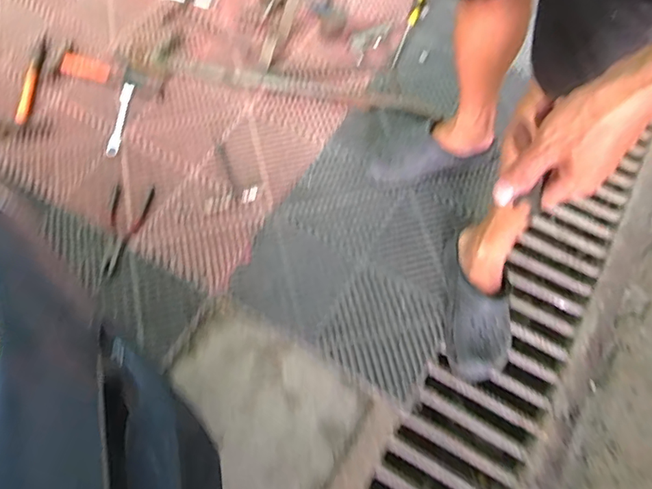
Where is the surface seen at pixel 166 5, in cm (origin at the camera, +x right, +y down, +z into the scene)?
(-40.3, -60.4, 125.8)

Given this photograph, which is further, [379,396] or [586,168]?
[379,396]

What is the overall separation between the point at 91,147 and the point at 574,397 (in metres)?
1.081

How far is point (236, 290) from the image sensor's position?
0.939 meters

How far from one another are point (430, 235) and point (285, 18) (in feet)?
2.176

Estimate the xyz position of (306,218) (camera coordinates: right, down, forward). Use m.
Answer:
(-0.039, -0.052, 0.997)

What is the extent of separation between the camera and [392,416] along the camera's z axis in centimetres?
84.7

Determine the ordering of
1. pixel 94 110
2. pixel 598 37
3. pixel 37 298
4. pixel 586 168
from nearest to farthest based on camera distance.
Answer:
pixel 37 298, pixel 586 168, pixel 598 37, pixel 94 110

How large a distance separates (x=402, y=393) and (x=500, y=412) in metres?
0.193

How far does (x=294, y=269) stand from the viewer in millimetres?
955

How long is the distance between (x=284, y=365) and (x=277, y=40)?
76.7 cm

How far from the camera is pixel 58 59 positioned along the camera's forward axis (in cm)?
118.4

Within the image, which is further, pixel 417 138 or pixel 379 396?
pixel 417 138

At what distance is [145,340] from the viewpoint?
89.0cm

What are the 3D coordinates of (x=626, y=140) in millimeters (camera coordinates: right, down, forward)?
(230, -80, 380)

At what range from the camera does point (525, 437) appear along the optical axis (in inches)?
33.62

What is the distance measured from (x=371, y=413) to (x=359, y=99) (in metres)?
0.678

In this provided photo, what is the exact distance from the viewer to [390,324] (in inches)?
35.93

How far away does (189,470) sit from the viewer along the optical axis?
0.630m

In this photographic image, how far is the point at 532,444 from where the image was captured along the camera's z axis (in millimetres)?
844

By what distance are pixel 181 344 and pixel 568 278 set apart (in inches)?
29.98

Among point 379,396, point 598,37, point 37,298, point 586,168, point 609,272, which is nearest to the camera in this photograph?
point 37,298
